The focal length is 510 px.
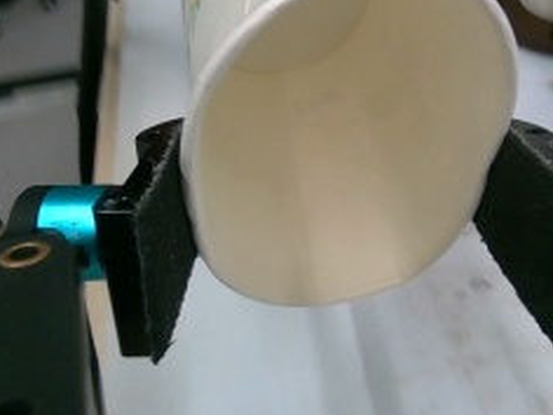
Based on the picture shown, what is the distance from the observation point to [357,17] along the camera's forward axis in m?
0.136

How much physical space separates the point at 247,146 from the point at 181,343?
4.86 inches

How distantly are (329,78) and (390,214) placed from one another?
1.94 inches

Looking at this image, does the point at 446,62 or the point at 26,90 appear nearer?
the point at 446,62

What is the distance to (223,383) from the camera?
205 millimetres

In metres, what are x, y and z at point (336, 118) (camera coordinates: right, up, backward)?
(0.016, 0.024, -0.136)

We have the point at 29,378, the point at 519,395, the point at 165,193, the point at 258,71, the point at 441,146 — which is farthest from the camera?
the point at 519,395

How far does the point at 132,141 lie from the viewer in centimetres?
30.4

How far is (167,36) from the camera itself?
0.374 meters

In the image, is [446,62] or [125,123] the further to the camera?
[125,123]

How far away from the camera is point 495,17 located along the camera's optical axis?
0.074 meters

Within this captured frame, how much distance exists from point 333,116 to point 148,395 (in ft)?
0.453

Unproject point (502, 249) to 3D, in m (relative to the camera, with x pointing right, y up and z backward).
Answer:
(0.044, -0.008, -0.098)

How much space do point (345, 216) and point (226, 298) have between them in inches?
4.86

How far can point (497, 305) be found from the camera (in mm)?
206

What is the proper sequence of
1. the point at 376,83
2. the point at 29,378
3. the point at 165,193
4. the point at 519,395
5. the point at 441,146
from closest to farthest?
the point at 29,378 < the point at 165,193 < the point at 441,146 < the point at 376,83 < the point at 519,395

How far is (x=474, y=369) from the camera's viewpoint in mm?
192

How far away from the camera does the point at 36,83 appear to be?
1.457 meters

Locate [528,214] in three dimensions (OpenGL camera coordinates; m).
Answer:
(0.045, -0.001, -0.088)

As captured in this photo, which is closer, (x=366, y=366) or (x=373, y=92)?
(x=373, y=92)

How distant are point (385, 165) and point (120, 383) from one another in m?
0.152

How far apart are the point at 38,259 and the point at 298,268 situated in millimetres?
52

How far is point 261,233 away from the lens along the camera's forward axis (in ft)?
0.349
